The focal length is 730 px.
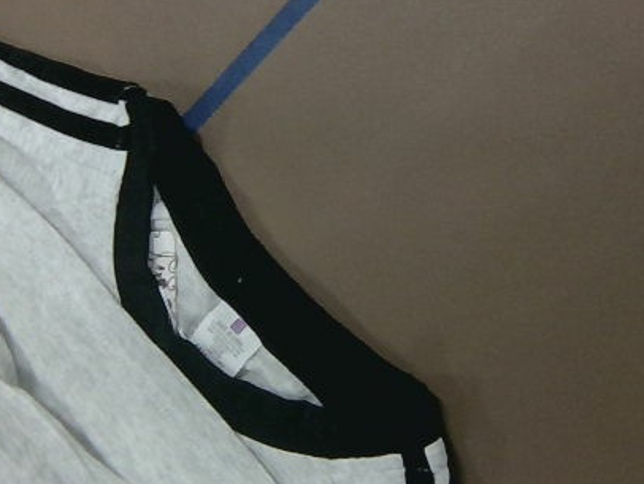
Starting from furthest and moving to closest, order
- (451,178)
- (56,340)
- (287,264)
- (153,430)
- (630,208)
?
(56,340)
(153,430)
(287,264)
(451,178)
(630,208)

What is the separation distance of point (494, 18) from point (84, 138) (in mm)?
191

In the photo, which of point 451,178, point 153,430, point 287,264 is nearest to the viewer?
point 451,178

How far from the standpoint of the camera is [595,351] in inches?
10.06

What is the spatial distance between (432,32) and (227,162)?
0.335 ft

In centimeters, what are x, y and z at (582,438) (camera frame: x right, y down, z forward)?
(9.1, 6.9, 25.7)

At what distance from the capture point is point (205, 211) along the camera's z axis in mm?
316

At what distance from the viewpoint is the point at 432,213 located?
279 millimetres

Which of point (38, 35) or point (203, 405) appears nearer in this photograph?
point (203, 405)

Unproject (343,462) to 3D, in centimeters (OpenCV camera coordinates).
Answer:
(0.9, 8.5, 29.1)

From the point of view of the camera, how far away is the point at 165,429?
12.71 inches

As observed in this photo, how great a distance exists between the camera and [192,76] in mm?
322

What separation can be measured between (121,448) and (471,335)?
0.163 meters

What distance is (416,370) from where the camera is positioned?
28.1cm

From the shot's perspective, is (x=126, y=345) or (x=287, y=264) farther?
(x=126, y=345)

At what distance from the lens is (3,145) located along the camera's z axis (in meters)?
0.362

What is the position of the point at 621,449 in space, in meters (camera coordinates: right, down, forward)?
(0.103, 0.072, 0.252)

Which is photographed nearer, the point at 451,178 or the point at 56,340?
the point at 451,178

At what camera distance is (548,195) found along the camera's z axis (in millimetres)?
262

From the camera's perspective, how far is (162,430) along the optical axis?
323mm

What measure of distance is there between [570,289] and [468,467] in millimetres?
76

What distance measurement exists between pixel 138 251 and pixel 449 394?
0.486ft

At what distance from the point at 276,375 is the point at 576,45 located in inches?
6.82
